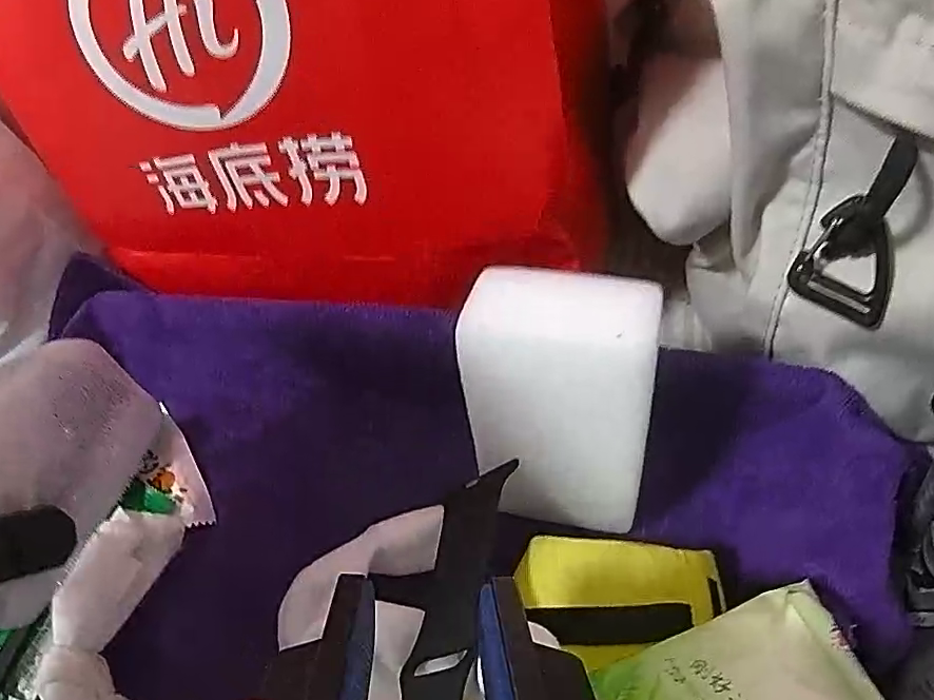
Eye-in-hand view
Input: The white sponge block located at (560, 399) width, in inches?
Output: 2.0 inches.
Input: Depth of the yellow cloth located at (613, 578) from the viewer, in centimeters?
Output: 17.1 centimeters.
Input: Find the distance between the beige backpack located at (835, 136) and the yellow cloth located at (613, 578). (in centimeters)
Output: 14.3 centimeters.
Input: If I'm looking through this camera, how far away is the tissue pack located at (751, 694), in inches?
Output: 4.6 inches.
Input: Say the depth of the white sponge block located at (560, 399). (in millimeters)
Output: 162 millimeters.
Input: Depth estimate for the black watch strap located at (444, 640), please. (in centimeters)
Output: 16.2 centimeters.
